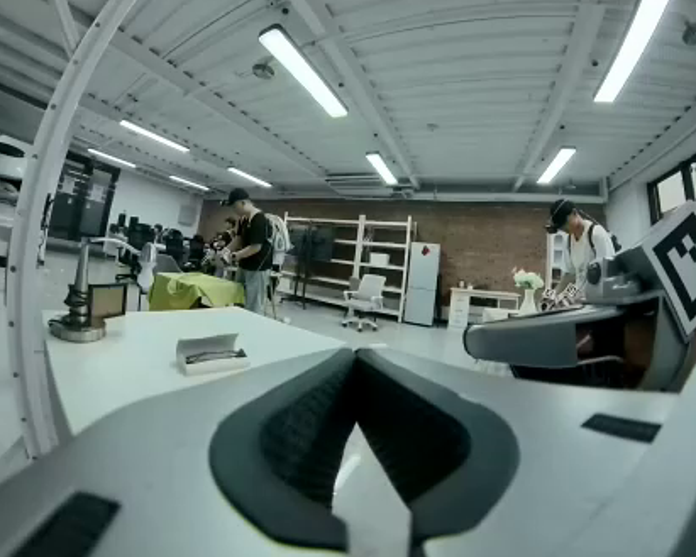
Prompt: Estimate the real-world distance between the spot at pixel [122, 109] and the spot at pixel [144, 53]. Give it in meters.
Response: Close to 1.901 meters.

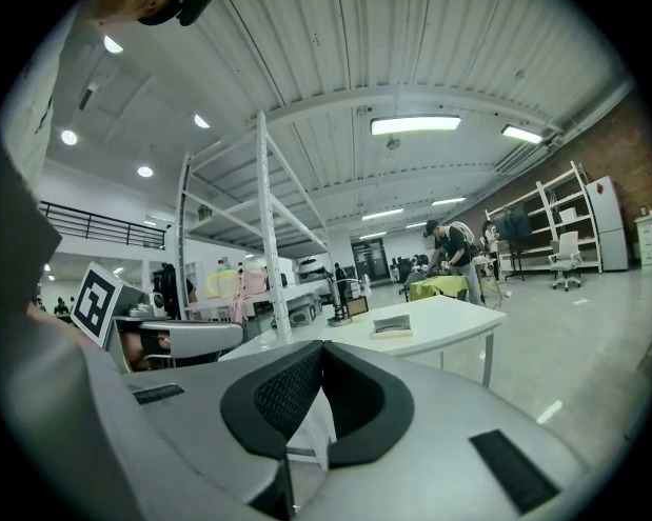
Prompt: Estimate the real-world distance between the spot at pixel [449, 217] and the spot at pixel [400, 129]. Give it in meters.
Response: Close to 4.756 meters.

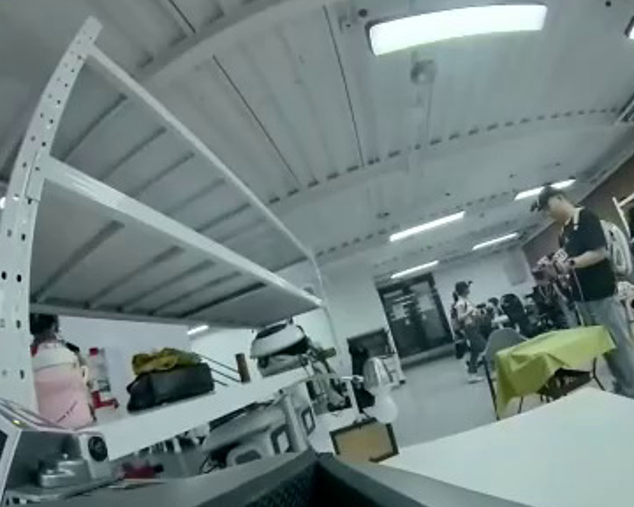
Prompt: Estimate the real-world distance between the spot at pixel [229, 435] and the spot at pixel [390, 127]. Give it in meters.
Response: Close to 2.760 meters.

